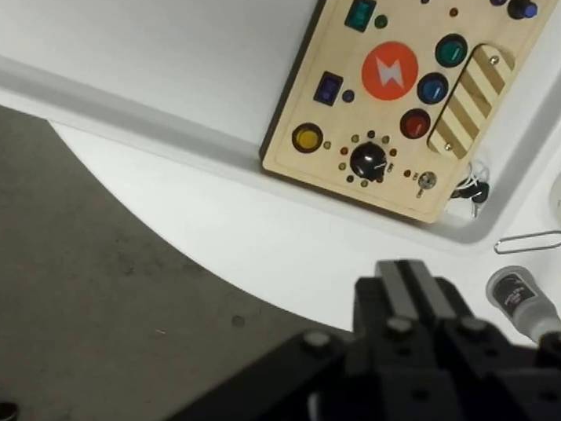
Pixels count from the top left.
Which of these two is further from the camera: the surface at column 180, row 78, the surface at column 544, row 417?
Answer:
the surface at column 180, row 78
Who is nearer to the camera, the surface at column 138, row 18 or the surface at column 412, row 341?
Answer:
the surface at column 412, row 341
How far do you reckon the surface at column 355, row 193 is from the surface at column 544, row 417?
Answer:
357 mm
What's the distance to the surface at column 355, row 193 from the camera position?
Answer:
445 mm
